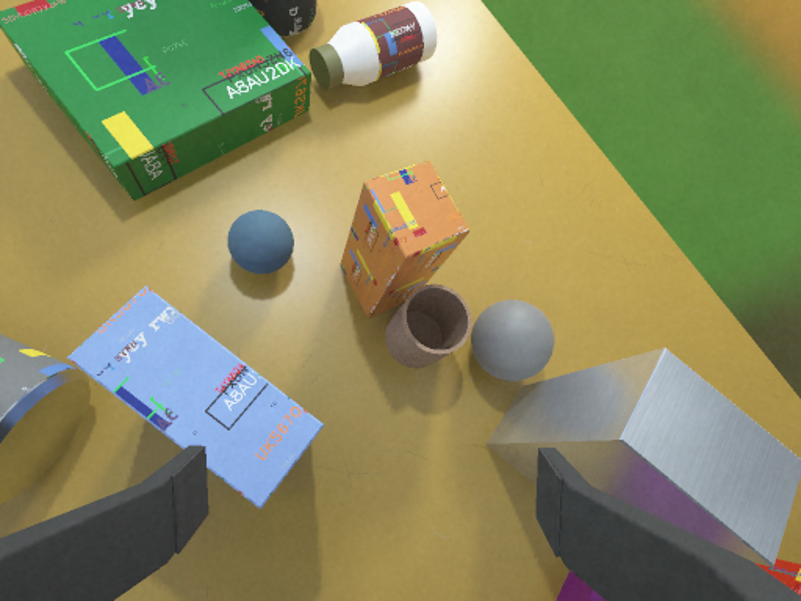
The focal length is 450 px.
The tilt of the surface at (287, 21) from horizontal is 90 degrees.
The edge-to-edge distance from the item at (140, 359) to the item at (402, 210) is 86 mm.
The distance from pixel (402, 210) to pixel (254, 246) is 108 mm.
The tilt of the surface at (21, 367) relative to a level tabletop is 51 degrees.
